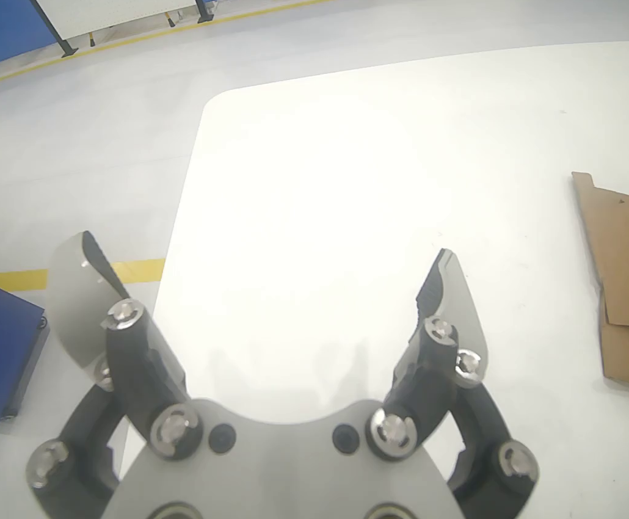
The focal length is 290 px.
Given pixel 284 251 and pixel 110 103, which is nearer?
pixel 284 251

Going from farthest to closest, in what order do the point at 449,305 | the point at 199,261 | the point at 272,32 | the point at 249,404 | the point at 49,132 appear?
the point at 272,32, the point at 49,132, the point at 199,261, the point at 249,404, the point at 449,305

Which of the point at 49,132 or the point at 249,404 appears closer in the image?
the point at 249,404

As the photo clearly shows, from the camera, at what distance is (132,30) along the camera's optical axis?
2.479 meters

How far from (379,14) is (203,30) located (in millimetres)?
1469

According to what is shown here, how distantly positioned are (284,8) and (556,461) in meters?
3.110

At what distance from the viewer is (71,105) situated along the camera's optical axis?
1.894m

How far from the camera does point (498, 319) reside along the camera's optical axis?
266 millimetres

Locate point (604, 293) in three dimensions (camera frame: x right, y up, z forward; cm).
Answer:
(25.5, -3.1, 26.4)

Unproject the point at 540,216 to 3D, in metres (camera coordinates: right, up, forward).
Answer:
(0.235, 0.045, 0.313)

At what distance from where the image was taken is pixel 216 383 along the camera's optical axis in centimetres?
26.0

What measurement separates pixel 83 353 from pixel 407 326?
0.804 ft

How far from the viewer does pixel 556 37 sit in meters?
1.675

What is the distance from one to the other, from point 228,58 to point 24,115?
5.578ft

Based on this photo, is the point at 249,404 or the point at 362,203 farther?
the point at 362,203

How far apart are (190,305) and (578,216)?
414 mm

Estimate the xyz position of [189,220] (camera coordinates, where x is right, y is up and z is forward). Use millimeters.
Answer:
(-159, 50, 357)

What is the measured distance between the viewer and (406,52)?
1722 mm

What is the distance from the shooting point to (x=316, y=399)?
0.248 meters

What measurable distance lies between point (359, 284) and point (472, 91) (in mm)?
361

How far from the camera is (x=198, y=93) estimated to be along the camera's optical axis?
5.725 ft

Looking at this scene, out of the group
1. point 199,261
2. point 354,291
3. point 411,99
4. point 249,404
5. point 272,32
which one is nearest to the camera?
point 249,404

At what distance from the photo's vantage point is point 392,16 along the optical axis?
198.5cm
